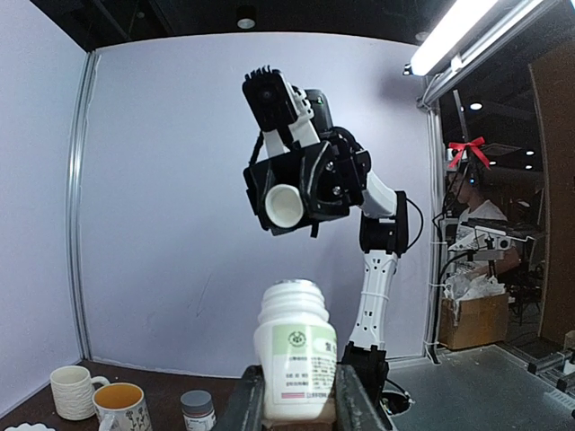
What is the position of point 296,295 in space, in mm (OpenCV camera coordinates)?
(0, 23, 98)

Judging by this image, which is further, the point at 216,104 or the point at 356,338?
the point at 216,104

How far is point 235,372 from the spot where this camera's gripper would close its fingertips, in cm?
75.7

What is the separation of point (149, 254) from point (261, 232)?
1.022ft

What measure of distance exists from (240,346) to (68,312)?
520 millimetres

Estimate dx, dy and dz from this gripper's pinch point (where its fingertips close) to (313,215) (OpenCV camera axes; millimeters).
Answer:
(10, -59, 102)

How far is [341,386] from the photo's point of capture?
0.081 meters

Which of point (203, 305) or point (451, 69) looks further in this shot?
point (203, 305)

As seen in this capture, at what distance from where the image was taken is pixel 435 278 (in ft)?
2.468

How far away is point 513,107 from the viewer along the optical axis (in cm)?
312.9

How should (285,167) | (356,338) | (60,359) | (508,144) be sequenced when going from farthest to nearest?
(508,144)
(60,359)
(356,338)
(285,167)

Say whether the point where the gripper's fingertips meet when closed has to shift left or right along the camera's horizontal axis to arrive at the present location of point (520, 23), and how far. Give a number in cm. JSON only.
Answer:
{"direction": "right", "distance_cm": 37.5}

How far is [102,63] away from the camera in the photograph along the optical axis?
73.4cm

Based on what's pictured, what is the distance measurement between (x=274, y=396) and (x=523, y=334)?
131.52 inches

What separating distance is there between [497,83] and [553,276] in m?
2.480

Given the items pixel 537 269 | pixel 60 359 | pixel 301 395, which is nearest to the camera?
pixel 301 395

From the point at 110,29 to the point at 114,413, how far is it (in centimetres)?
293.0

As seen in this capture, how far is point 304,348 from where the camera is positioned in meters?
0.084

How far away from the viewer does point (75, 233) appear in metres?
0.718

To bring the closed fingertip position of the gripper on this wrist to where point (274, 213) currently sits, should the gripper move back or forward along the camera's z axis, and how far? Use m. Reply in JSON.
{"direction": "forward", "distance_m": 0.100}

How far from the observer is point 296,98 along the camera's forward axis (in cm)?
24.5

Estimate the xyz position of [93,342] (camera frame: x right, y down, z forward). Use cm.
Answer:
(-61.0, 35.6, 72.7)

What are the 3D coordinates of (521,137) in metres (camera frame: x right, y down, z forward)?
(3.123, -1.204, 3.260)

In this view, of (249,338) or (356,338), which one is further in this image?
(249,338)

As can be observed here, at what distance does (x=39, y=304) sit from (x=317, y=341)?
0.827 meters

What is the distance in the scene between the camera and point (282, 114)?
241 mm

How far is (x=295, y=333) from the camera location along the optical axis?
0.287ft
